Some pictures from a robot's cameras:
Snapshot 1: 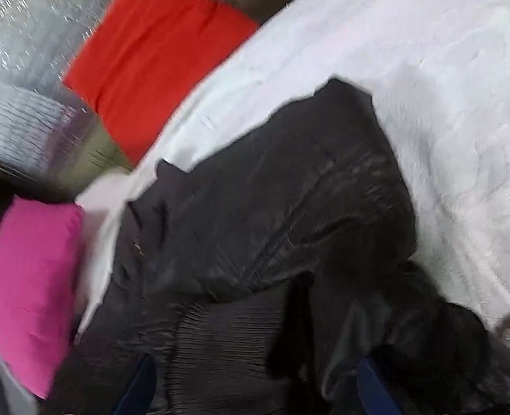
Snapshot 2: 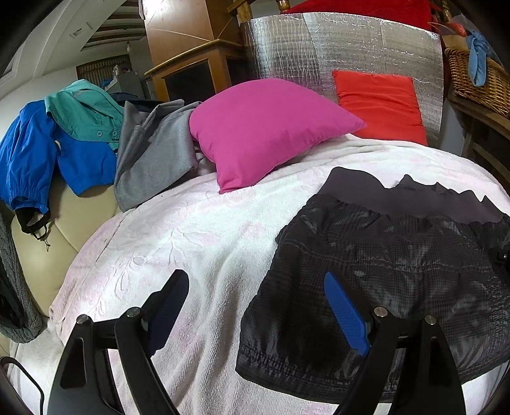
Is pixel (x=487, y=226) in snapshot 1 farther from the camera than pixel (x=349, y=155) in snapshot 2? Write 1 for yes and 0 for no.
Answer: 0
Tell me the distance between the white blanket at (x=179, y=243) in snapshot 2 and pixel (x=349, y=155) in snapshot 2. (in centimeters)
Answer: 44.6 centimetres
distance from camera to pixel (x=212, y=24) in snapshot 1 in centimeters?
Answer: 55.9 centimetres
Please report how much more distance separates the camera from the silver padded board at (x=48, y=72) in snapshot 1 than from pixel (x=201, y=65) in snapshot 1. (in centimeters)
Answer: 12.5 centimetres
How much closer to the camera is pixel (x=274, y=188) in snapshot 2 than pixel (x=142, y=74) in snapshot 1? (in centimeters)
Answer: 22.5 centimetres
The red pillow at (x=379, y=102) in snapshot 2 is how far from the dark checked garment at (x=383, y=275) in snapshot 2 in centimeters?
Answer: 78.8 centimetres
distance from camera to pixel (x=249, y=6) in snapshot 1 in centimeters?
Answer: 68.5 centimetres
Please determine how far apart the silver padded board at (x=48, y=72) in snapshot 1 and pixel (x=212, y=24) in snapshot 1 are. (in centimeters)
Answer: 48.9 centimetres
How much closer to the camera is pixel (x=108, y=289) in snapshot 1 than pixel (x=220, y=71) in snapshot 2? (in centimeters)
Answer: 27.8 centimetres
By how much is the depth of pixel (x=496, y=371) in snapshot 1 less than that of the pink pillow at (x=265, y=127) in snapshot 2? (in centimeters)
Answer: 31.0 centimetres
